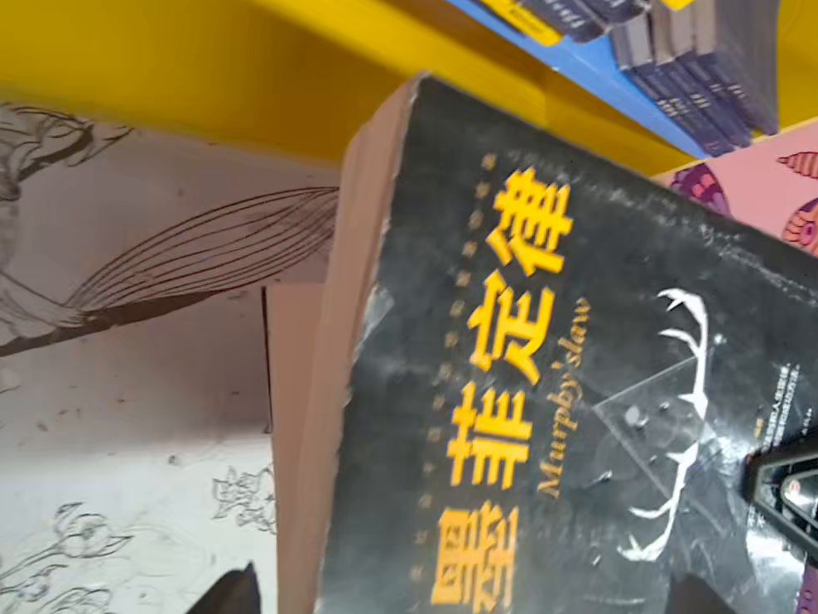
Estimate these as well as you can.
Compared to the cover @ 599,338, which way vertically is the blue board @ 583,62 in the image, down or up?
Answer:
Up.
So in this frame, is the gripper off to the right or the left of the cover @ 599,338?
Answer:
Left.
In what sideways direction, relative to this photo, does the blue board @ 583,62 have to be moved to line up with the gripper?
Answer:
Left.
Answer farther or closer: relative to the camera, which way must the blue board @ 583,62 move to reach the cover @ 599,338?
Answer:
Closer.
